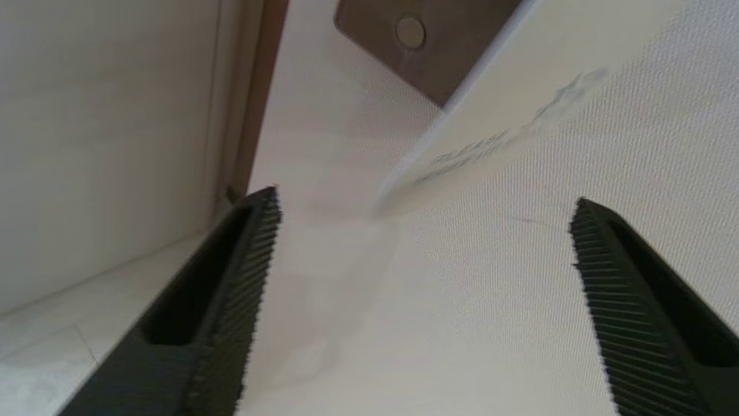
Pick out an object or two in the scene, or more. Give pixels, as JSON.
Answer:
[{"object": "sign", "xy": [541, 64]}]

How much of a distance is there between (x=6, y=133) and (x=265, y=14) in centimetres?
36.2

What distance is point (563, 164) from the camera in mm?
206

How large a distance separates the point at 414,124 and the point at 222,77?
59.1 cm

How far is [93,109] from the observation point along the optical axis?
25.39 inches

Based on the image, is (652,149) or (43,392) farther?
(43,392)

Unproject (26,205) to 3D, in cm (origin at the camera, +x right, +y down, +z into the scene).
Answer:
(-48.7, -0.4, 69.4)

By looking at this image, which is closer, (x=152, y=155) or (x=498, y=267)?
(x=498, y=267)

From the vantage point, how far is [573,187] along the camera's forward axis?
0.687 feet

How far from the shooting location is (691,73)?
0.16 meters

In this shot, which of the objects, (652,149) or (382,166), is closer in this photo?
(652,149)

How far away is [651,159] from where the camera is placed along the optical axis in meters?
0.18

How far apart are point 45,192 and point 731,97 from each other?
792mm

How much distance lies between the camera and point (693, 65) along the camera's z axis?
16.1 centimetres

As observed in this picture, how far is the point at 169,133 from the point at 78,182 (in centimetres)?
14.9

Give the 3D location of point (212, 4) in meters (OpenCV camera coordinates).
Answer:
(-0.202, -0.261, 0.639)

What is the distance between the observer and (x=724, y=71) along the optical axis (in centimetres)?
15.7

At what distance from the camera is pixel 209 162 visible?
0.90m
